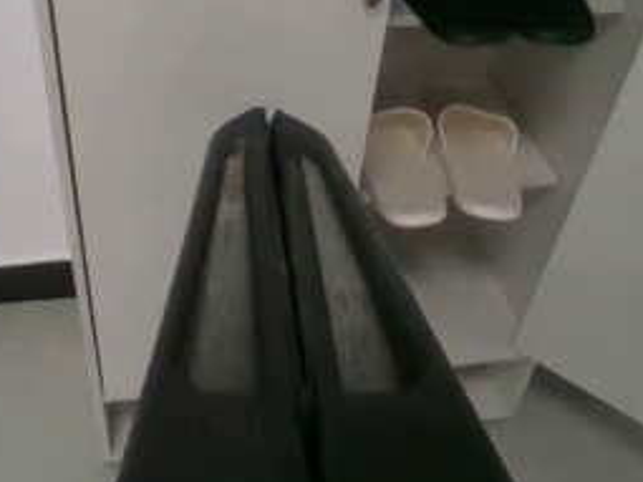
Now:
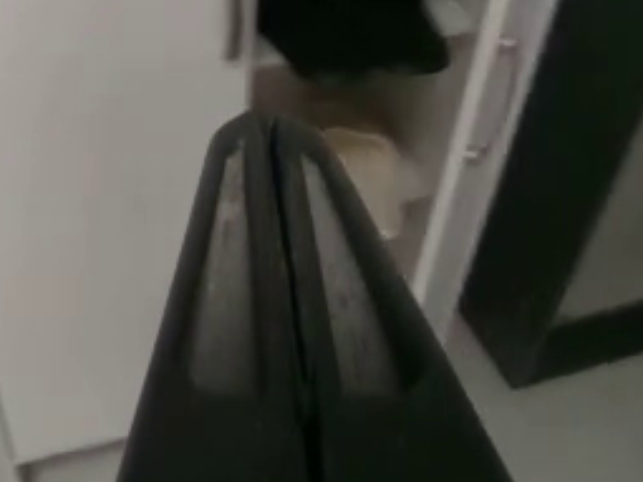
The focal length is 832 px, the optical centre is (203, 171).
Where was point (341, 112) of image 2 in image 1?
[468, 87]
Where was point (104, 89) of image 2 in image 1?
[243, 24]
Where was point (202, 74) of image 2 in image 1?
[340, 22]
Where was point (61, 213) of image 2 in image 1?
[186, 147]
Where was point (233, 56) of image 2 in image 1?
[374, 5]
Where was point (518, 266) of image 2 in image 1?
hidden
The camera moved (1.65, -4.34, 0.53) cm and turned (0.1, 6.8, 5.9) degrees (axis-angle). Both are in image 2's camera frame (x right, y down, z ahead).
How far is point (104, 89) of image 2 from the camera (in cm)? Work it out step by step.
Same point in image 1: (243, 24)
Lens distortion: small
Corrected for the turn = (243, 24) rotated by (-0.1, -6.8, -5.9) degrees = (129, 27)
Shift in y = 27 - 89 = -62 px
Pixels from centre = 27 - 171 = -144 px
Depth = (focal length * move down - pixels from centre * move ahead) / shift = (832 * (-4.34) - (-144) * 0.53) / (-62) = (-3610.88 - (-76.32)) / (-62) = -3534.56 / (-62) = 57.0 cm
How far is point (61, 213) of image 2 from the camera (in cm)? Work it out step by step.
Same point in image 1: (186, 147)
Lens distortion: small
Corrected for the turn = (186, 147) rotated by (-0.1, -6.8, -5.9) degrees = (84, 155)
Shift in y = 155 - 213 = -58 px
Pixels from centre = 155 - 171 = -16 px
Depth = (focal length * move down - pixels from centre * move ahead) / shift = (832 * (-4.34) - (-16) * 0.53) / (-58) = (-3610.88 - (-8.48)) / (-58) = -3602.4 / (-58) = 62.1 cm
